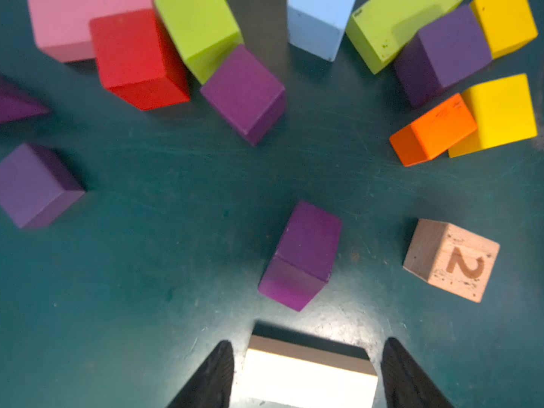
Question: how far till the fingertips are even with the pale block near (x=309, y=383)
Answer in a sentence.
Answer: The approach depth from the fingertips to the pale block near (x=309, y=383) is about 0.024 m.

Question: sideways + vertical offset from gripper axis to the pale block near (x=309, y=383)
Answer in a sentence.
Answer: The in-plane displacement from the gripper axis to the pale block near (x=309, y=383) amounts to 0.003 m to the right and 0.055 m down.

